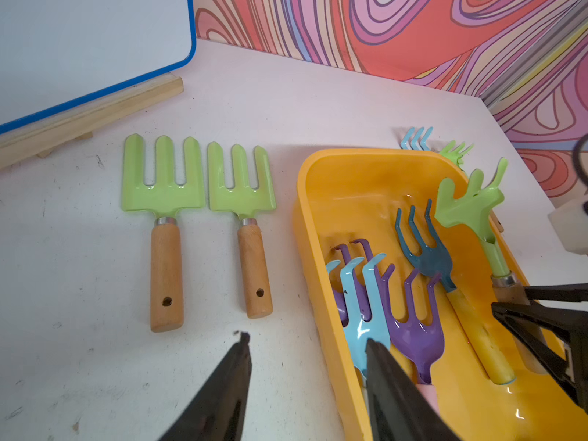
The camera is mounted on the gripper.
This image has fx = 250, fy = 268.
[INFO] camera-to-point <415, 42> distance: 48.8 centimetres
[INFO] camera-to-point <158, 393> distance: 18.5 centimetres
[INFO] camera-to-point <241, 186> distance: 27.2 centimetres
